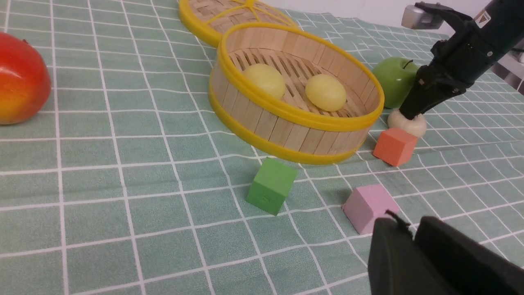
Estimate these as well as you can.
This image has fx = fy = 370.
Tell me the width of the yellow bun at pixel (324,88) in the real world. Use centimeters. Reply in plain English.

The real width of the yellow bun at pixel (324,88) is roughly 5.6 cm.

